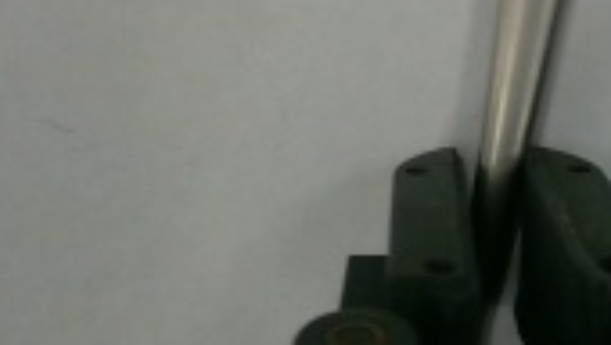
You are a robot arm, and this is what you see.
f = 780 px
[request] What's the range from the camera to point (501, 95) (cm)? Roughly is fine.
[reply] Maybe 10 cm.
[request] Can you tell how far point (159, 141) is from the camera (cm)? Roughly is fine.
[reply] Depth: 11 cm.
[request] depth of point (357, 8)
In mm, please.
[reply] Depth: 106 mm.
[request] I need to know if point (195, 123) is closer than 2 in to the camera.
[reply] no
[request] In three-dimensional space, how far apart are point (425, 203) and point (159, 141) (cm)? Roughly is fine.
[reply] About 5 cm, straight-line.
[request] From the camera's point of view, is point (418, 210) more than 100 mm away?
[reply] no
